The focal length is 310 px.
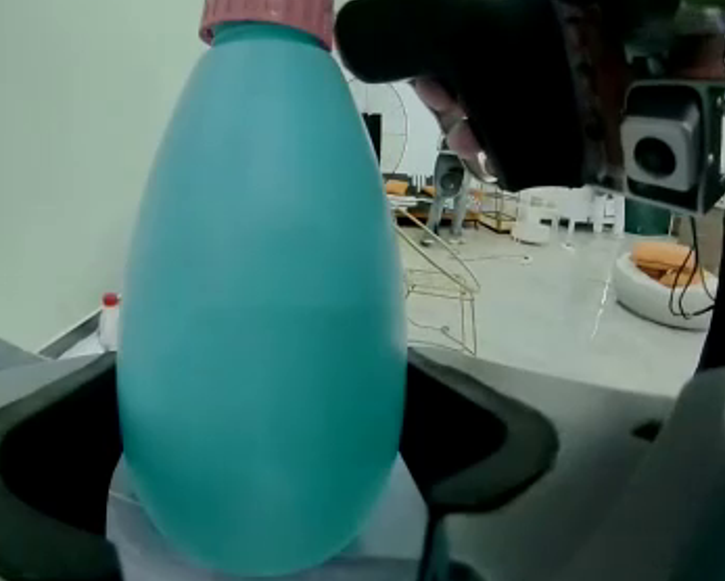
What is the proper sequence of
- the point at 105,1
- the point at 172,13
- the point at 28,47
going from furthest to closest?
the point at 172,13
the point at 105,1
the point at 28,47

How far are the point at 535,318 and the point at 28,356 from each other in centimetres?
269.1

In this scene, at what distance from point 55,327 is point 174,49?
929mm

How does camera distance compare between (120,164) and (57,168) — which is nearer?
(57,168)

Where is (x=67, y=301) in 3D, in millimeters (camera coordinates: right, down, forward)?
(-613, 69, 501)

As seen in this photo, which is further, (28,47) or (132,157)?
(132,157)

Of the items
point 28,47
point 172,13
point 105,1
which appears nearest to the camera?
point 28,47

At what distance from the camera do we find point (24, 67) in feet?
0.77

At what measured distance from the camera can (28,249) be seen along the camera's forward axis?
36.8 cm

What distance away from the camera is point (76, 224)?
1.581 ft

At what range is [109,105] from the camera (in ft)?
1.59

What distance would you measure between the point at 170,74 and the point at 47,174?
59.6cm

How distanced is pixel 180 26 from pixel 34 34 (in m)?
0.66

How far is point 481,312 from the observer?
2357 millimetres

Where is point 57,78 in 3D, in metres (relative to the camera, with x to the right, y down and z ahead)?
(-0.562, -0.377, 0.314)

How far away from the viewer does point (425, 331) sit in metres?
2.07

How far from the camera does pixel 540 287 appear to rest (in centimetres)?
284.4

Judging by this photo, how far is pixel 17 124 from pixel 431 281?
8.634ft

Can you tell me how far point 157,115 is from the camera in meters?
0.70

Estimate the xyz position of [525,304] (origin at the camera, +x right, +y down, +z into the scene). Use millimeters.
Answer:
(1266, 145, 2553)

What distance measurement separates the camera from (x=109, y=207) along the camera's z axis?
1.916 feet
